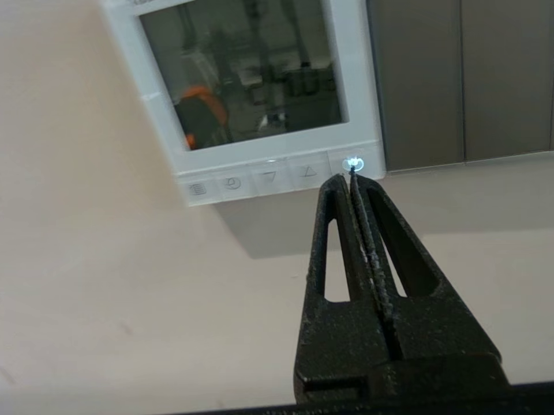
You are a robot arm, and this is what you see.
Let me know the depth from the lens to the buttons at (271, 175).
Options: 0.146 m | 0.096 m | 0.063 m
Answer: 0.146 m
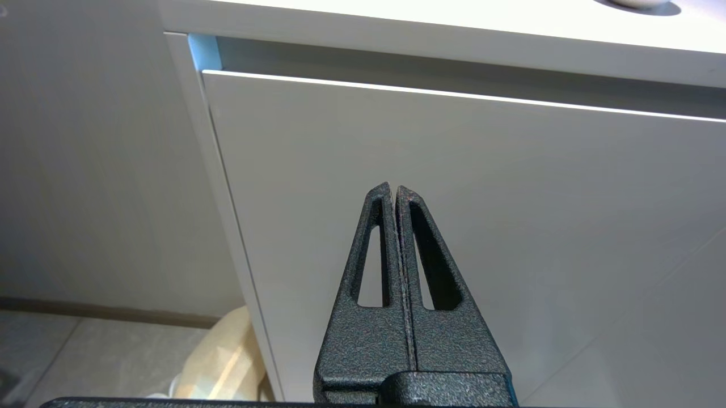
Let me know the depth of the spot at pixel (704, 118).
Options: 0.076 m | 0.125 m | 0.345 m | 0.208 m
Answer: 0.208 m
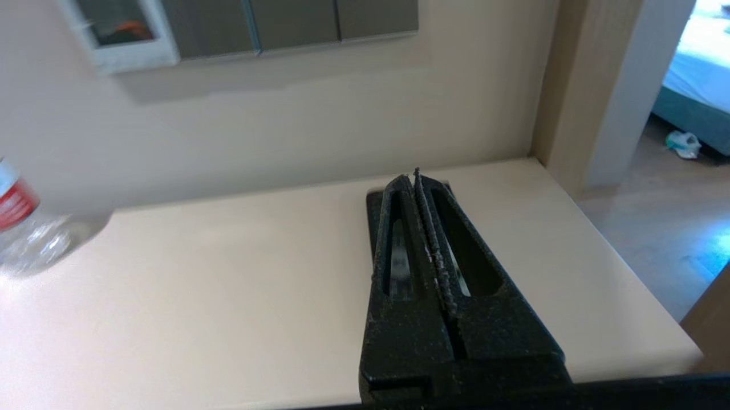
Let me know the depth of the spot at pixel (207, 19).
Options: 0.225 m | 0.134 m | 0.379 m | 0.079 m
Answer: 0.379 m
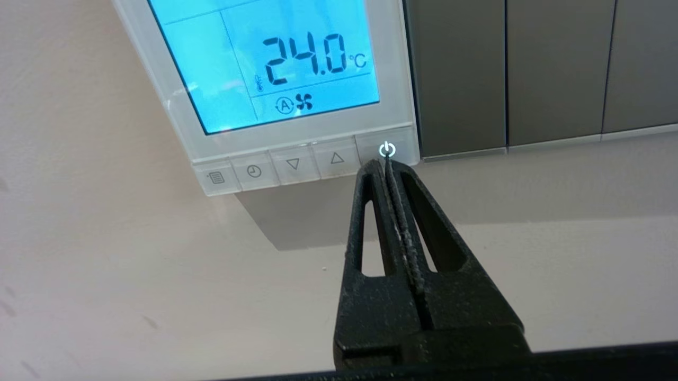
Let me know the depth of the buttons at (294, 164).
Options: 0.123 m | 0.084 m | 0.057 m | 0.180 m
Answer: 0.123 m
